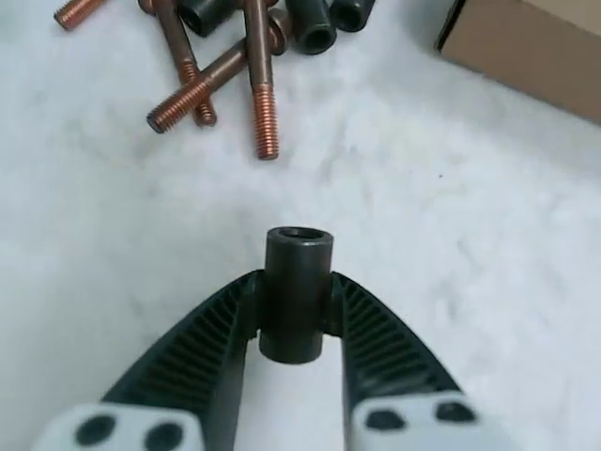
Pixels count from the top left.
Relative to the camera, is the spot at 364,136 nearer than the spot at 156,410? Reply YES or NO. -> NO.
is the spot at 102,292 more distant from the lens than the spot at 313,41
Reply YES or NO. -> NO.
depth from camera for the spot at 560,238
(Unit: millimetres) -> 180 millimetres or so.
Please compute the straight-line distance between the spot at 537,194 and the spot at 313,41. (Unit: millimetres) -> Somewhere around 124 millimetres.
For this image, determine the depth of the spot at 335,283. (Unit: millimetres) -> Depth: 127 millimetres.
